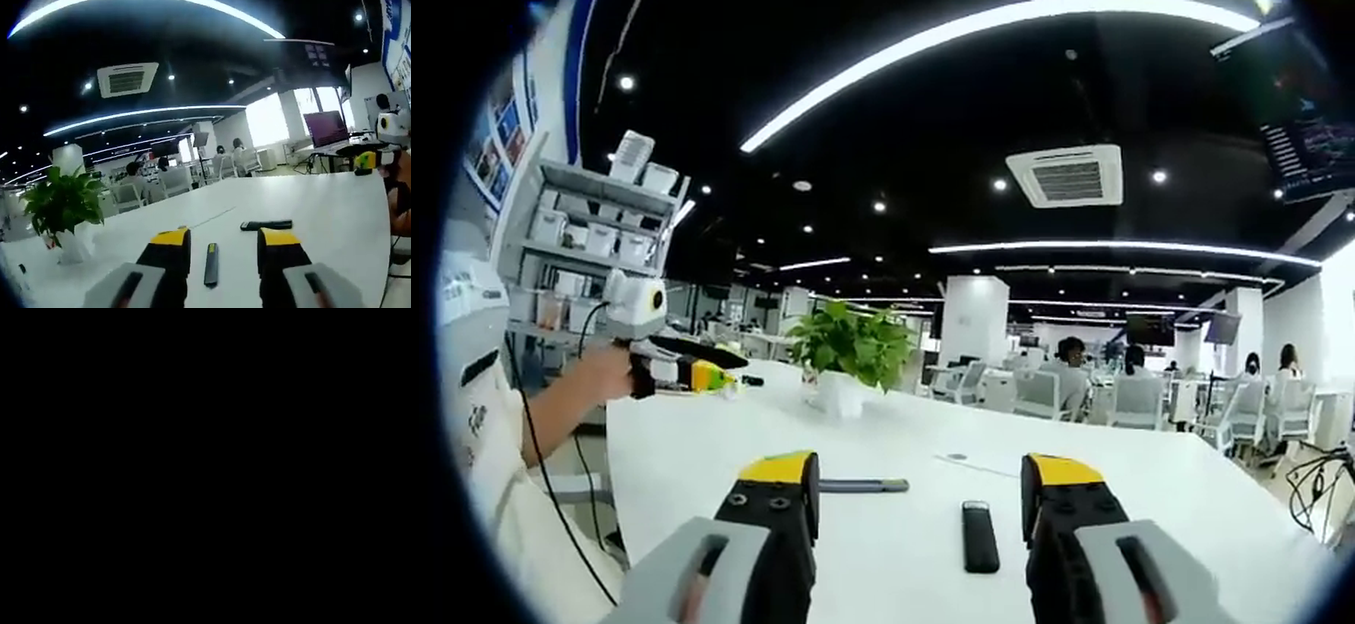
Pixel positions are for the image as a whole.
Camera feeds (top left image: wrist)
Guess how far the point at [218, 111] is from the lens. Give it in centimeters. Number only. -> 580.3
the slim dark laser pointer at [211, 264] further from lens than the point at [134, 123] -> no
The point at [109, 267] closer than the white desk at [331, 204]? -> yes
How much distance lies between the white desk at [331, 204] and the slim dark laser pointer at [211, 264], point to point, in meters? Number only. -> 0.400
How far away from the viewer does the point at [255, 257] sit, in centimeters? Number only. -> 27.4
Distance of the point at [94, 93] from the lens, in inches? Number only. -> 103.4
